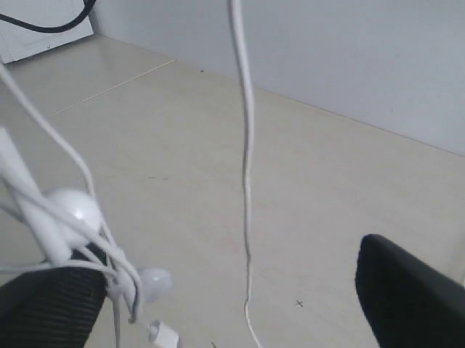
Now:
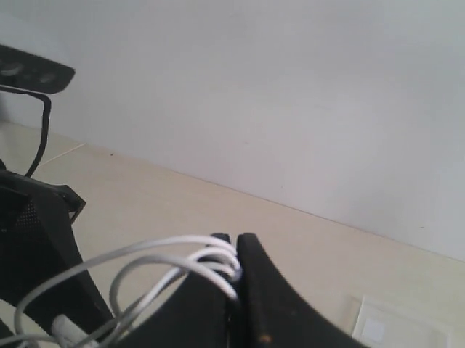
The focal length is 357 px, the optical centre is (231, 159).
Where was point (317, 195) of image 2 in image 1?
[435, 121]
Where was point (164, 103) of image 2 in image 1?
[263, 11]
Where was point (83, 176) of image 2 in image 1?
[176, 91]
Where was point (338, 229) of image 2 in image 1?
[455, 161]
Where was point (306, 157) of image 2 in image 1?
[429, 75]
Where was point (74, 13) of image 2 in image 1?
out of view
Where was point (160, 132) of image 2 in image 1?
[254, 46]
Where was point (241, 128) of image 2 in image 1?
[351, 40]
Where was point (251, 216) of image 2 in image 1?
[350, 140]
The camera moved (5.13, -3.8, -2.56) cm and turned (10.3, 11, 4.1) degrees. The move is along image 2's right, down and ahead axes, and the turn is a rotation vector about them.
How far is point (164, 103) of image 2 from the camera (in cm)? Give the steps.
In image 1: (263, 11)
Lens distortion: small
Without the rotation = (263, 11) rotated by (-10.3, -11, -4.1) degrees = (186, 82)
Disparity in x = 186 - 164 = 22 px
Pixels from centre = 186 - 231 = -45 px
Depth = (focal length × move right - pixels from centre × move ahead) / disparity = (357 × 5.13 - (-45) × (-2.56)) / 22 = (1831.41 - 115.2) / 22 = 1716.21 / 22 = 78.0 cm
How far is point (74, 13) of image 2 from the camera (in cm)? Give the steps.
In image 1: out of view, so can't triangulate
Depth by eye ≈ 81.3 cm
